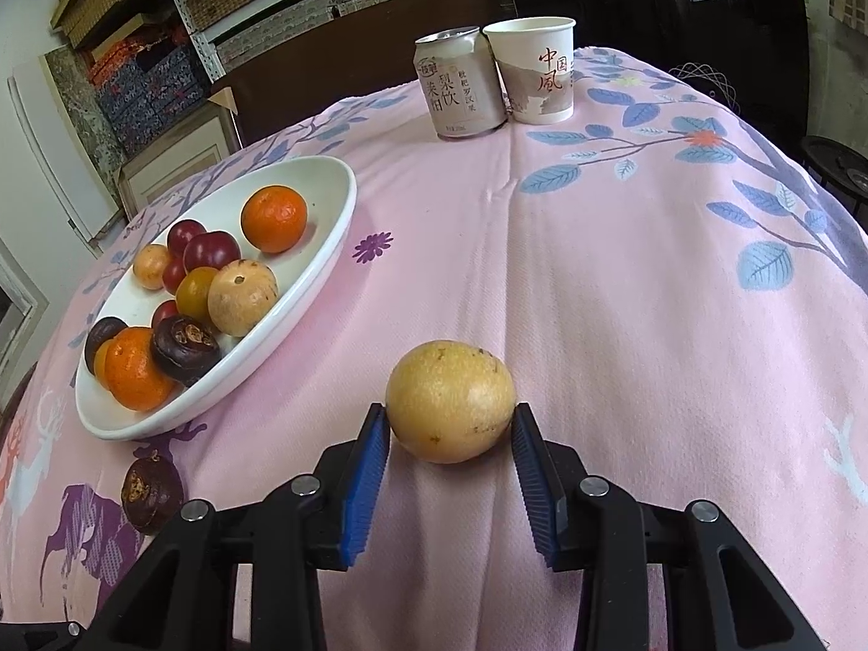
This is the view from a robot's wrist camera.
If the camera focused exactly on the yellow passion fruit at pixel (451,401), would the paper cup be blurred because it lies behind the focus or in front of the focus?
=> behind the focus
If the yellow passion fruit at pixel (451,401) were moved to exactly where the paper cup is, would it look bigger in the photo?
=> no
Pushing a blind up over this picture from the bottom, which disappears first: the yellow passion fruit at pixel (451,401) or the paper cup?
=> the yellow passion fruit
